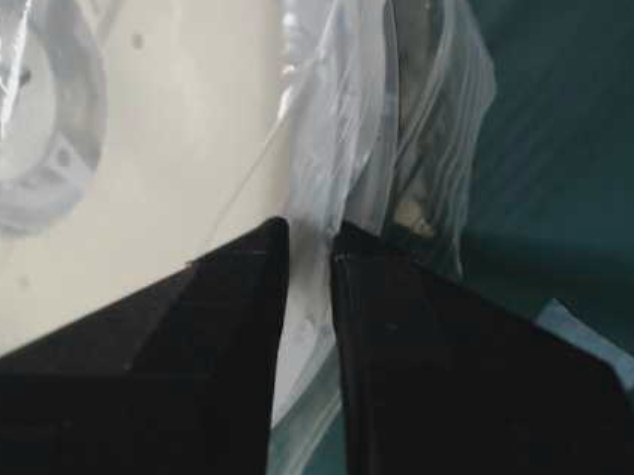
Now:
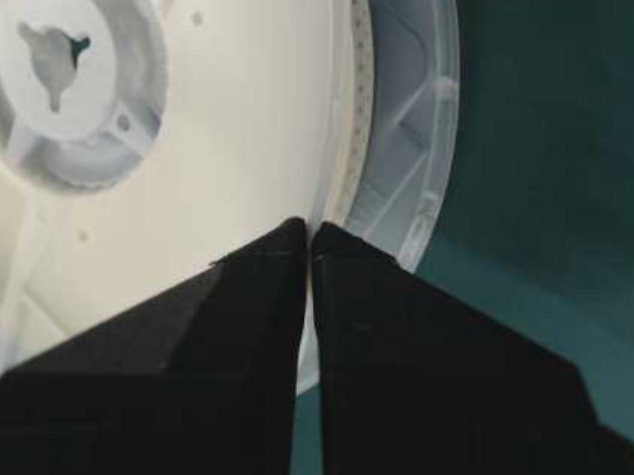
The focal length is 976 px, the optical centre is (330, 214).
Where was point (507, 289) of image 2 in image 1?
out of view
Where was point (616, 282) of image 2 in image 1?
out of view
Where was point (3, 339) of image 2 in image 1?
out of view
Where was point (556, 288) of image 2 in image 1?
out of view
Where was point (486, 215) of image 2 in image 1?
out of view
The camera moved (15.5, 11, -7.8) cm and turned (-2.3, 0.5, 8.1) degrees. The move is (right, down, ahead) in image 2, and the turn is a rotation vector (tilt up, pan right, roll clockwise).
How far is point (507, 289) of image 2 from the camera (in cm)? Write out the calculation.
In image 1: out of view, so can't triangulate
Depth: about 17.3 cm
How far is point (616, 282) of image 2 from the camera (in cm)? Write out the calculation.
In image 1: out of view, so can't triangulate
Depth: about 16.3 cm
